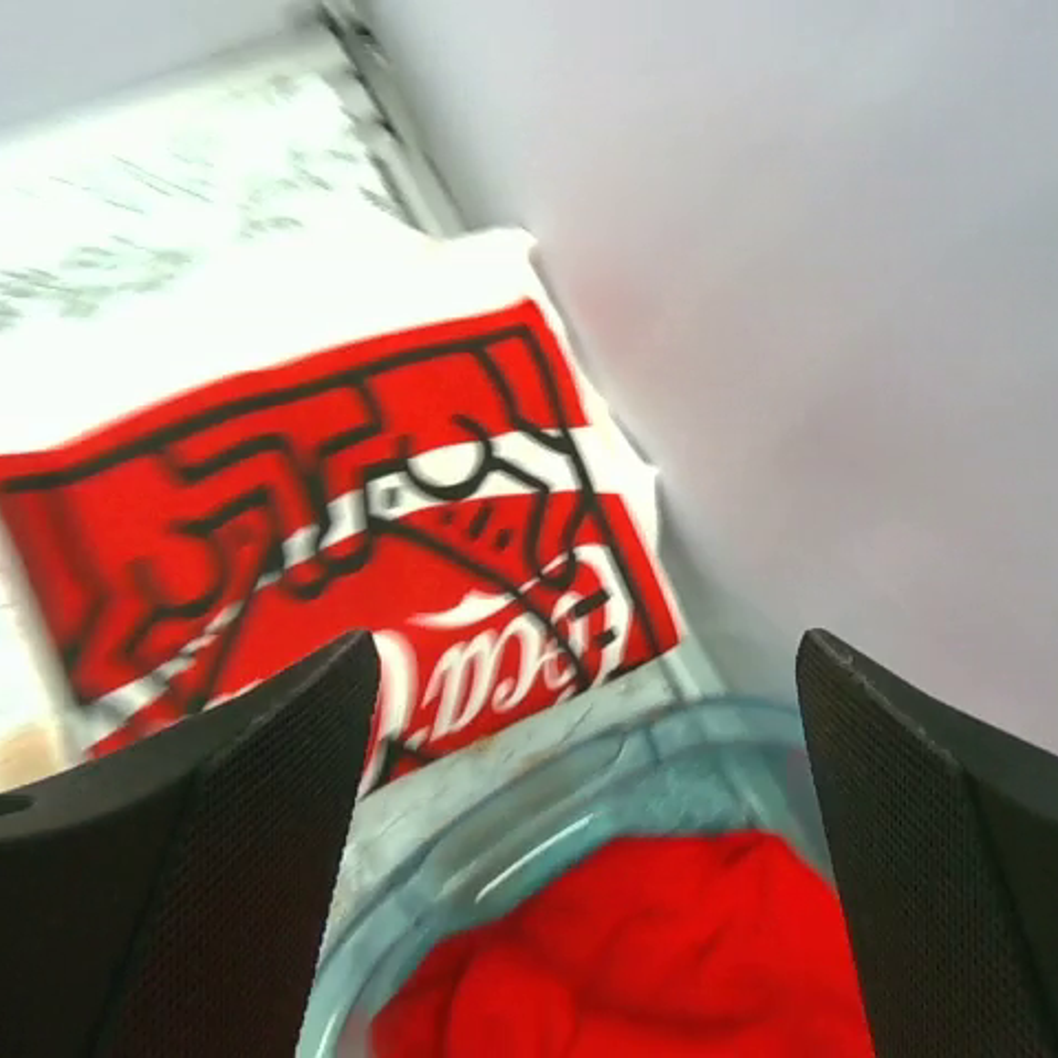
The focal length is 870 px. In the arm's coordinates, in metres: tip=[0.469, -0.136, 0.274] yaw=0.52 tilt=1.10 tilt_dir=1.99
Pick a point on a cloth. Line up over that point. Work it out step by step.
Cloth: at (673, 946)
Going straight down, the gripper lands at: (491, 695)
Gap right in the image ≈ 0.078 m
Gap up in the image ≈ -0.103 m
Image right, in the arm's axes = (cos(yaw), sin(yaw)) = (cos(0.52), sin(0.52)) = (0.868, 0.497)
Image up, in the arm's axes = (-sin(yaw), cos(yaw)) = (-0.497, 0.868)
Move = gap right · image right + gap up · image up = 0.078 · (0.868, 0.497) + (-0.103) · (-0.497, 0.868) = (0.119, -0.051) m
Target = tip + move = (0.469, -0.136) + (0.119, -0.051) = (0.588, -0.187) m
Distance to move = √(0.119² + (-0.051)²) = 0.129 m
Already lined up (within 0.02 m)? 0.129 ≥ 0.02, so no
